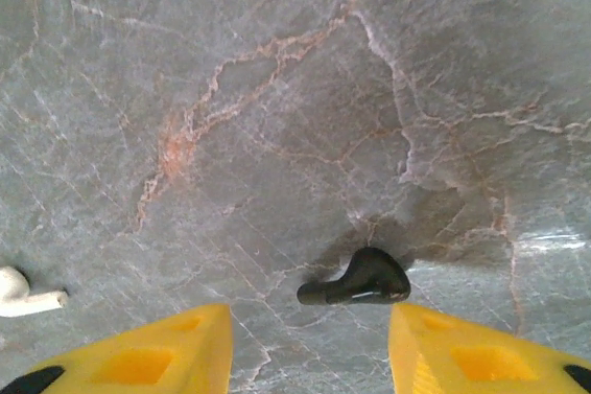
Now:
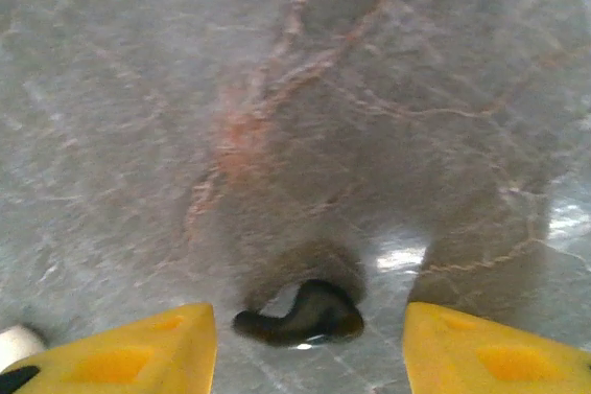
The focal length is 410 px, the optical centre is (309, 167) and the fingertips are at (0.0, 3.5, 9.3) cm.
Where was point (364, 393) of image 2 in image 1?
[261, 354]
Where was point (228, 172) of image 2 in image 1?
[168, 175]
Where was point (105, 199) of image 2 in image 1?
[83, 180]
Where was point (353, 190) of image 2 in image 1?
[251, 201]
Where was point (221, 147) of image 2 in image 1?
[165, 157]
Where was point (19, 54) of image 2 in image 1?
[32, 71]
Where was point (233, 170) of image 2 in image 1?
[172, 174]
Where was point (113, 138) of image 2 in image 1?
[91, 138]
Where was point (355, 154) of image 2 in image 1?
[253, 176]
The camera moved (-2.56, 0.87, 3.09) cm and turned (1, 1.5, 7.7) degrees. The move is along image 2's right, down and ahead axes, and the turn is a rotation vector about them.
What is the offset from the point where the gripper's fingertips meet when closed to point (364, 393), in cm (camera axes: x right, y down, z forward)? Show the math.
Match in image 1: (261, 354)
Lens distortion: small
Without the rotation = (261, 354) rotated by (-1, -1.5, -7.7) degrees = (276, 369)
Shift in x = 276 − 364 = -88 px
Pixels from centre = 276 − 309 = -33 px
Depth = (focal length × move right − pixels from centre × move ahead) / shift = (410 × (-2.56) − (-33) × 3.09) / (-88) = (-1049.6 − (-101.97)) / (-88) = -947.63 / (-88) = 10.8 cm
Right of the camera = (x − centre x) × depth / focal length = (364 − 309) × 10.8 / 410 = 1.4 cm
Down from the camera = (y − centre y) × depth / focal length = (393 − 167) × 10.8 / 410 = 6.0 cm
Offset = (right, down, depth) − fingertips = (1.4, 6.0, 10.8) − (0.0, 3.5, 9.3) = (1.4, 2.5, 1.5) cm
Between the fingers? no
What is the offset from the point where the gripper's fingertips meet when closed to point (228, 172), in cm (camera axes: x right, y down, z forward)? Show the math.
Match in image 1: (168, 175)
Lens distortion: small
Without the rotation = (168, 175) rotated by (-1, -1.5, -7.7) degrees = (159, 202)
Shift in x = 159 − 228 = -69 px
Pixels from centre = 159 − 309 = -150 px
Depth = (focal length × move right − pixels from centre × move ahead) / shift = (410 × (-2.56) − (-150) × 3.09) / (-69) = (-1049.6 − (-463.5)) / (-69) = -586.1 / (-69) = 8.5 cm
Right of the camera = (x − centre x) × depth / focal length = (228 − 309) × 8.5 / 410 = -1.7 cm
Down from the camera = (y − centre y) × depth / focal length = (172 − 167) × 8.5 / 410 = 0.1 cm
Offset = (right, down, depth) − fingertips = (-1.7, 0.1, 8.5) − (0.0, 3.5, 9.3) = (-1.7, -3.4, -0.8) cm
Between the fingers? no
